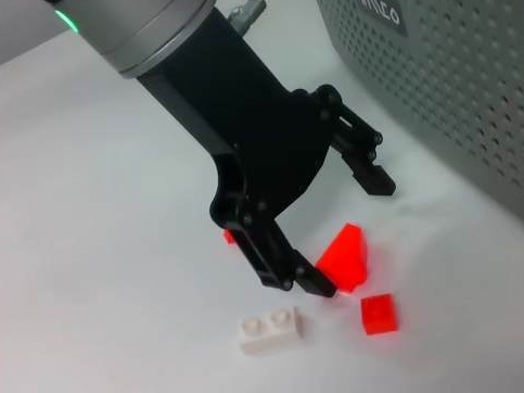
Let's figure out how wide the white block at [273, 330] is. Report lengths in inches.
0.7 inches
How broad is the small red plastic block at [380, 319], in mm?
16 millimeters
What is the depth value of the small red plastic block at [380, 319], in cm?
31.6 centimeters
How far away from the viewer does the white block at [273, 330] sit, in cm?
33.6 centimeters
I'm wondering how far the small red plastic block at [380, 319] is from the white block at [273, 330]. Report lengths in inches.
2.2 inches
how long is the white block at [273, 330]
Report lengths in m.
0.032 meters
